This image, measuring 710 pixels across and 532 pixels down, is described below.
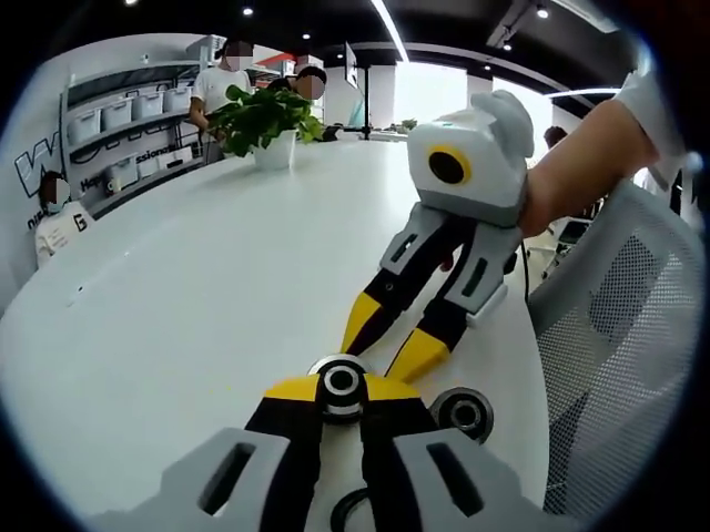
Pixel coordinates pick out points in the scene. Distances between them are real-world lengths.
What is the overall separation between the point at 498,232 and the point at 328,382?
13.9cm

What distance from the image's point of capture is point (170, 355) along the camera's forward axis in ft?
0.480

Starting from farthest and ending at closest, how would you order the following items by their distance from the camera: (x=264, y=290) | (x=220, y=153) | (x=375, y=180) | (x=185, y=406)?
(x=220, y=153)
(x=375, y=180)
(x=264, y=290)
(x=185, y=406)

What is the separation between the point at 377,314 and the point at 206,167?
3.998 ft

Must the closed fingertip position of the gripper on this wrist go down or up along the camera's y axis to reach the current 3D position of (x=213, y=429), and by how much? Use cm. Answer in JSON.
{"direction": "down", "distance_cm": 4.5}

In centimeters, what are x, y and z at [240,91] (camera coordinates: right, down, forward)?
(-34.0, -54.6, 50.3)

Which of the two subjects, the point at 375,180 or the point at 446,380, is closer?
the point at 446,380

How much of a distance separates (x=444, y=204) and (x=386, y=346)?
112mm

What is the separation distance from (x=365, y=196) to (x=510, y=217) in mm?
348

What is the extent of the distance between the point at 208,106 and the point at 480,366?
5.345 ft

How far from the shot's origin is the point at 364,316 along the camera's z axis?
0.155 meters

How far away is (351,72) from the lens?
1419mm

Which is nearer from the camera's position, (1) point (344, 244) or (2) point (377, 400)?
(2) point (377, 400)

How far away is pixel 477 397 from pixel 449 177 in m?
0.133

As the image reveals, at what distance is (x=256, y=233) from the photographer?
12.47 inches

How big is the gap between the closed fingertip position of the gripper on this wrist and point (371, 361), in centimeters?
4.3

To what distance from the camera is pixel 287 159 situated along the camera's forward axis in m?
0.684

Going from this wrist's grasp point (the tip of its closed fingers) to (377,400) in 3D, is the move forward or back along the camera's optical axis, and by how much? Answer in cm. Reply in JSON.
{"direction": "back", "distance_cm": 2.8}

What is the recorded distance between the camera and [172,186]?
68.8 cm

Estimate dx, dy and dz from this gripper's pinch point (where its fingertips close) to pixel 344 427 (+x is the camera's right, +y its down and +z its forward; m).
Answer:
(-0.008, 0.035, 0.001)

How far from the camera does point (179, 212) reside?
0.425 m

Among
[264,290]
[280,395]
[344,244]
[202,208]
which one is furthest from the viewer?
[202,208]

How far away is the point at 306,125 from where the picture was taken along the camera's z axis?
0.596 metres

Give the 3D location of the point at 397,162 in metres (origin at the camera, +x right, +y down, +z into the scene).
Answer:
(0.168, -0.390, 0.780)

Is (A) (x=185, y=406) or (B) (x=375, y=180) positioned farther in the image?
(B) (x=375, y=180)

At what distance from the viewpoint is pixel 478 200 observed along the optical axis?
0.123m

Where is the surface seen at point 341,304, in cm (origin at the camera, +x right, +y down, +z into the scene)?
(-0.9, 3.0, 20.5)
